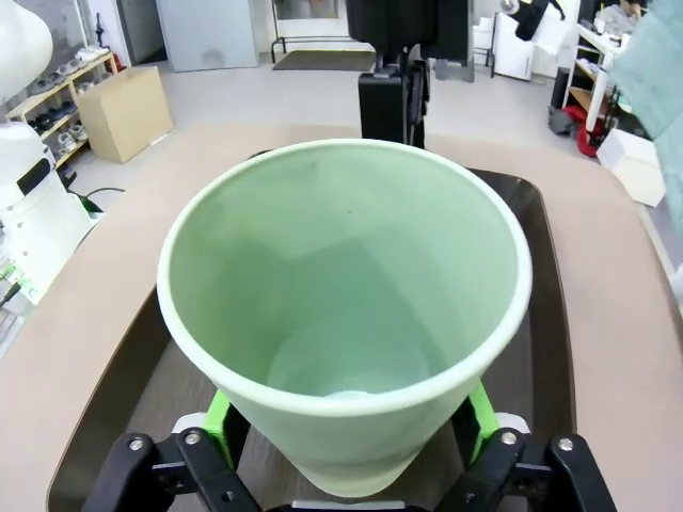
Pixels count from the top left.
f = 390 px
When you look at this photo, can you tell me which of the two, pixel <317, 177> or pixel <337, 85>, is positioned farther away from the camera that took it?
pixel <337, 85>
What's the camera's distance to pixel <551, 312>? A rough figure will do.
0.25 m
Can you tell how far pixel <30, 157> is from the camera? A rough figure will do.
0.36 m
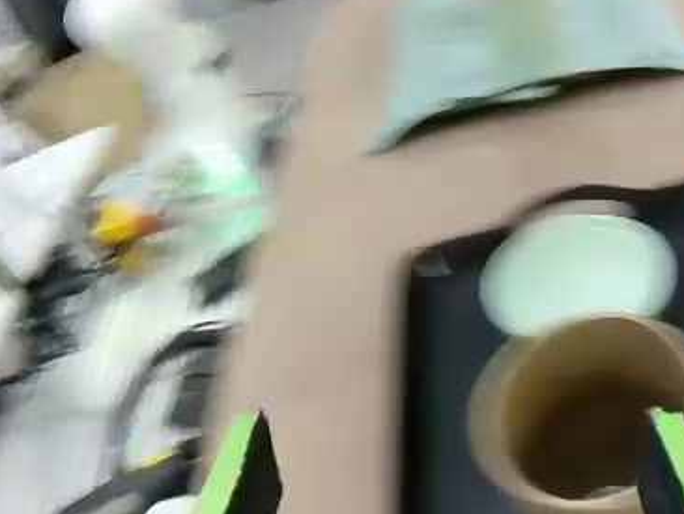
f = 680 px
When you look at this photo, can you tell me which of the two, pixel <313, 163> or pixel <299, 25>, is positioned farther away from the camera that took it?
pixel <299, 25>
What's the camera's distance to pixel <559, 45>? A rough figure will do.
0.72 m
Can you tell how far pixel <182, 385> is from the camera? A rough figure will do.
0.78 m
